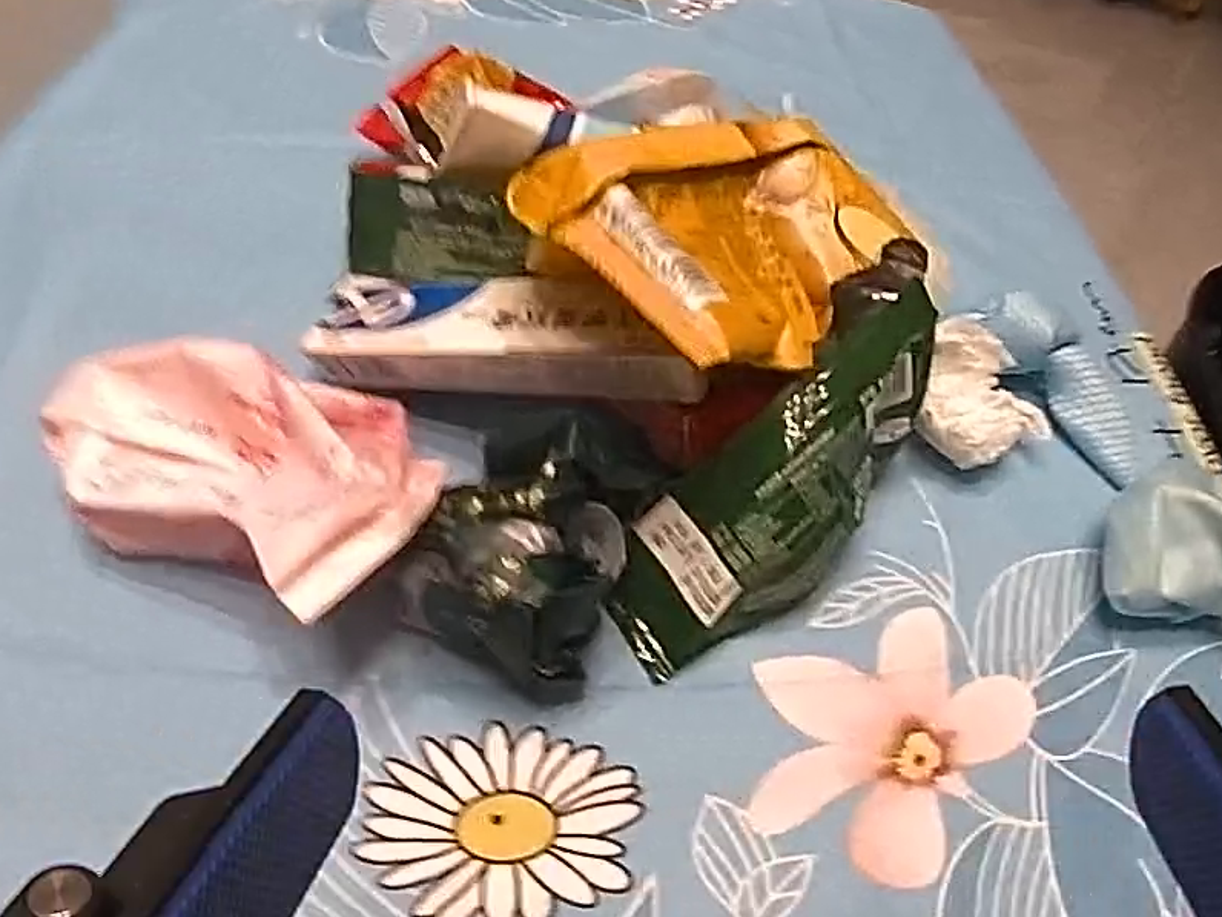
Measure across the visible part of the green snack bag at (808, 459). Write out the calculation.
Physical size: about 14.3 cm
Edge pixels: (634, 655), (937, 316)
Size in pixels = sqrt((937 - 634)^2 + (655 - 316)^2) = 455 px
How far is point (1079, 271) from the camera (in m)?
0.453
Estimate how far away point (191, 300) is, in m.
0.321
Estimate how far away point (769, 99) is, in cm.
49.9
